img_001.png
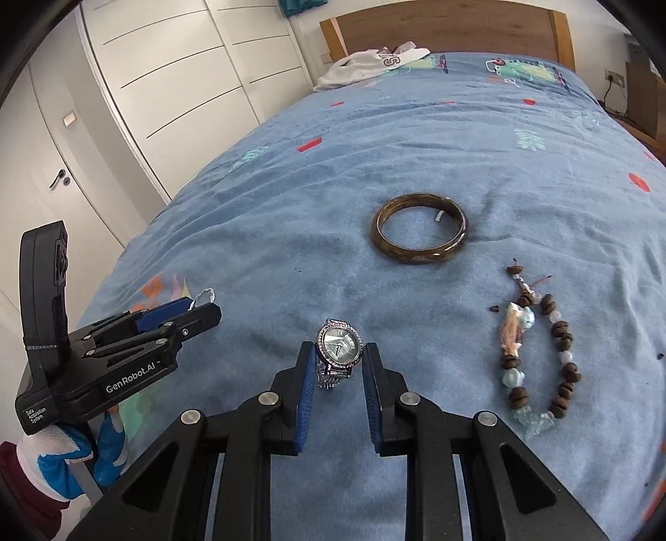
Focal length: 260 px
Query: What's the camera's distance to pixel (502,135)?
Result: Looks like 26.7 centimetres.
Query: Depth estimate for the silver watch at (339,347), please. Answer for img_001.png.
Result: It's about 11.5 centimetres away.
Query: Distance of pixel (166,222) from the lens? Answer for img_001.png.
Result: Maybe 44.8 centimetres.
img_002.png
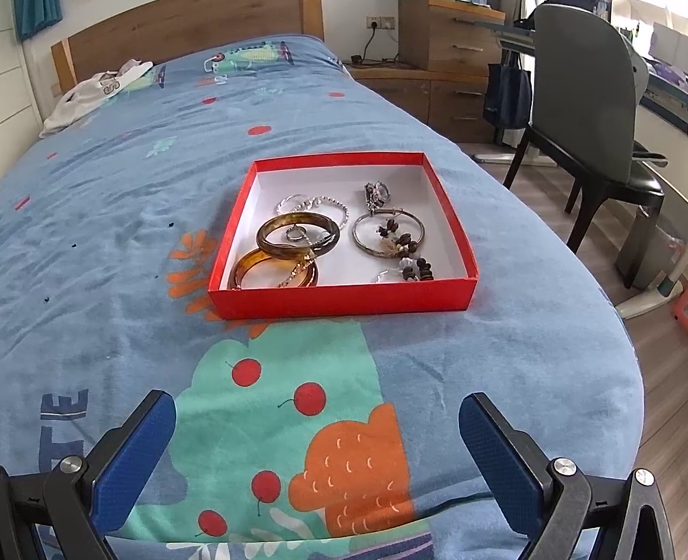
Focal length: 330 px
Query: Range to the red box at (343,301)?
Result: That's 24.4 centimetres.
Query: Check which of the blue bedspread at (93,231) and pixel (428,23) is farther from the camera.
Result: Pixel (428,23) is farther.
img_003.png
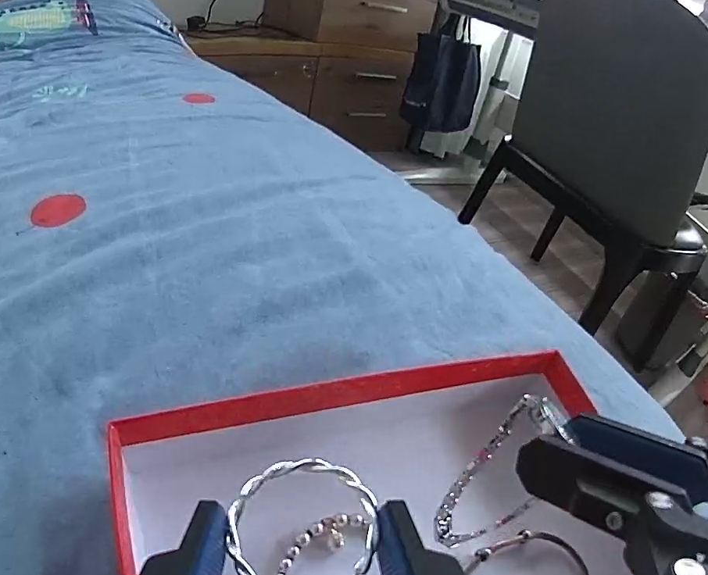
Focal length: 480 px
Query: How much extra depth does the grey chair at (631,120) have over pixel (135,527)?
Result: Around 56.3 centimetres deeper.
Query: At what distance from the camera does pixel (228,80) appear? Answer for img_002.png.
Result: Around 99.5 centimetres.
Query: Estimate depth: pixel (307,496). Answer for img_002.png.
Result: 16.6 centimetres.
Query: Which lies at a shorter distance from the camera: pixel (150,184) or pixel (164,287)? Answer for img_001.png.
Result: Pixel (164,287) is closer.
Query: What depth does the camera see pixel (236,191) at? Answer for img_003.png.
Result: The depth is 35.5 centimetres.
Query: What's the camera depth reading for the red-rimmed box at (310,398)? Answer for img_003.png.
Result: Looks like 17.8 centimetres.
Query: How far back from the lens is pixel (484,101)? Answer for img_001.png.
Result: The depth is 39.4 centimetres.
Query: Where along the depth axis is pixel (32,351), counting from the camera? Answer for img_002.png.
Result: I'd say 22.3 centimetres.
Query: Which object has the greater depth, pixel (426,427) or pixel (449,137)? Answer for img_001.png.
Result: Pixel (449,137) is the more distant one.
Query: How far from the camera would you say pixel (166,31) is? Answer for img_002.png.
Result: 123.9 centimetres or so.
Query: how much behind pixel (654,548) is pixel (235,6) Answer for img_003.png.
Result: The gap is 147.1 centimetres.
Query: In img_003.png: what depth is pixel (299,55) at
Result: 142.3 centimetres.
